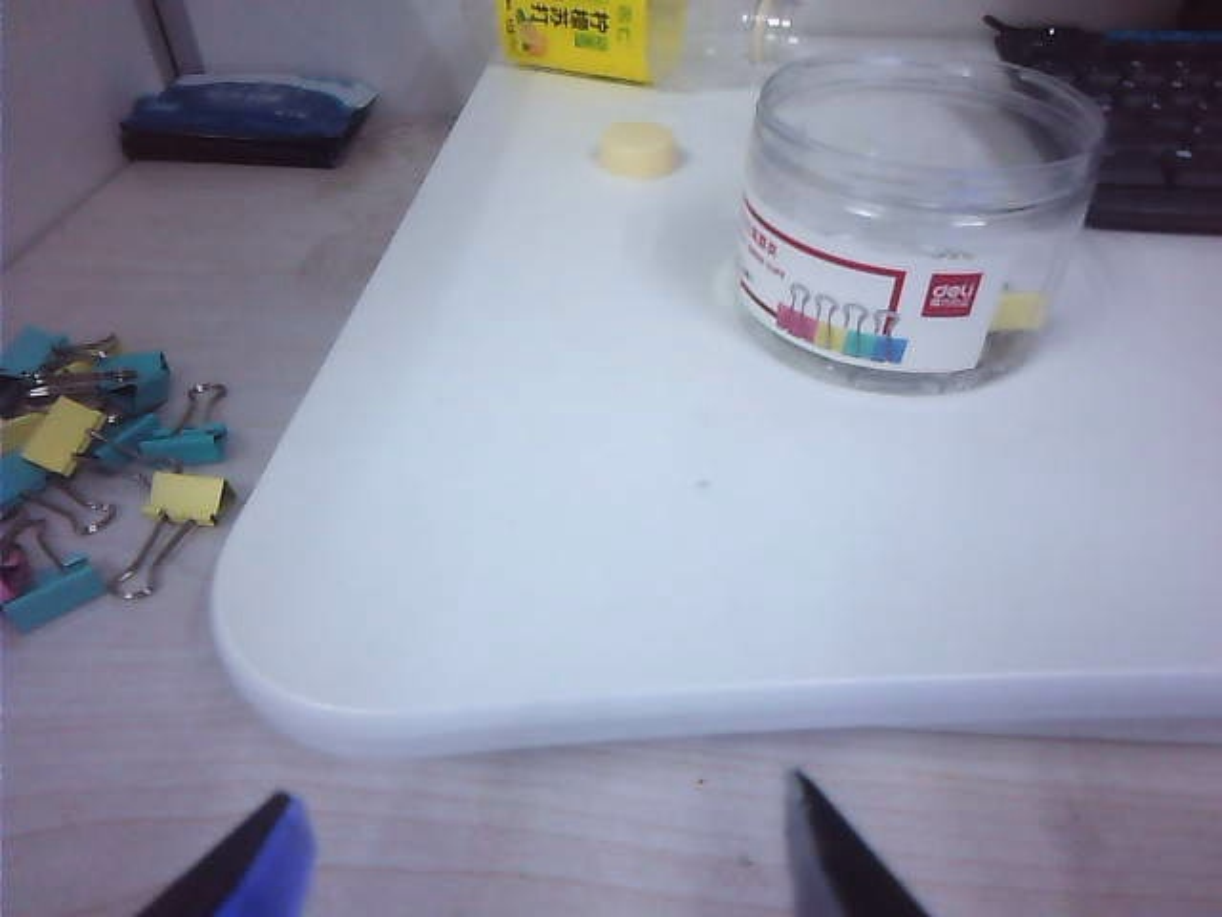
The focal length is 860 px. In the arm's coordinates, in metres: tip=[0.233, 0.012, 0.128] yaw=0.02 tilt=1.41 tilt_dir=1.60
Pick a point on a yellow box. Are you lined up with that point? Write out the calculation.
Yellow box: at (594, 35)
Where the gripper would land if lowered straight down: below the picture
Error right in the picture ~ -0.015 m
Error up in the picture ~ 0.423 m
Picture right, in the arm's axes = (cos(yaw), sin(yaw)) = (cos(0.02), sin(0.02)) = (1.000, 0.020)
Picture up, in the arm's axes = (-sin(yaw), cos(yaw)) = (-0.020, 1.000)
Move = error right * picture right + error up * picture up = -0.015 * (1.000, 0.020) + 0.423 * (-0.020, 1.000) = (-0.023, 0.423) m
New position = tip + move = (0.233, 0.012) + (-0.023, 0.423) = (0.210, 0.435) m
Length of the move = sqrt((-0.023)**2 + 0.423**2) = 0.424 m
Lined up (within 0.02 m)? 0.424 >= 0.02, so no
